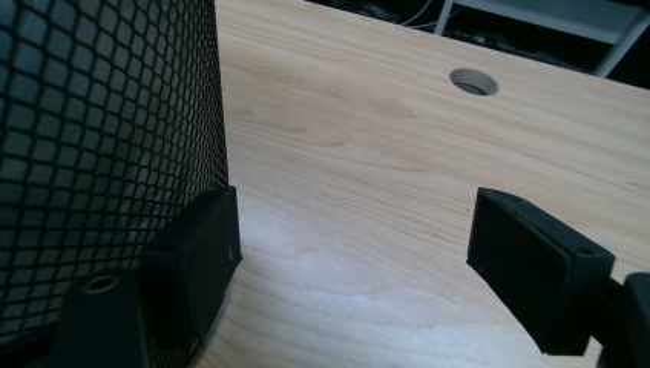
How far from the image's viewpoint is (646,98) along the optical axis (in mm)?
348

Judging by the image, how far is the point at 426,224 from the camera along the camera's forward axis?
0.218m

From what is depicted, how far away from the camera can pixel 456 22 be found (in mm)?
1845

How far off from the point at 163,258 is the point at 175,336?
1.7cm

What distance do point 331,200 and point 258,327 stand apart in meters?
0.092

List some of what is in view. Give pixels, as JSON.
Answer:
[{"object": "mesh", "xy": [98, 138]}]

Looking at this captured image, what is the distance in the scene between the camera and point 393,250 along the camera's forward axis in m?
0.203

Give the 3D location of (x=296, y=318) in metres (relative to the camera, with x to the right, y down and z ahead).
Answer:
(-0.014, 0.069, 0.172)

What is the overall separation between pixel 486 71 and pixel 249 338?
347mm

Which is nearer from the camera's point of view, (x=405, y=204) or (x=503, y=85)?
(x=405, y=204)

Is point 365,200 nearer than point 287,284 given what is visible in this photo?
No

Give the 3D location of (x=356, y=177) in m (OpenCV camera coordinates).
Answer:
(0.023, -0.005, 0.240)

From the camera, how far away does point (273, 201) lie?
0.219 metres

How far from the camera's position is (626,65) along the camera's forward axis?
1.589 metres

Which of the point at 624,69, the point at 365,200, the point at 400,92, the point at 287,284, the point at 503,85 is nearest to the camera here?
the point at 287,284

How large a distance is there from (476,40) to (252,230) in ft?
6.451

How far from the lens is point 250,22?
0.378 metres

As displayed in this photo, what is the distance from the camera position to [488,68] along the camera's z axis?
1.180ft
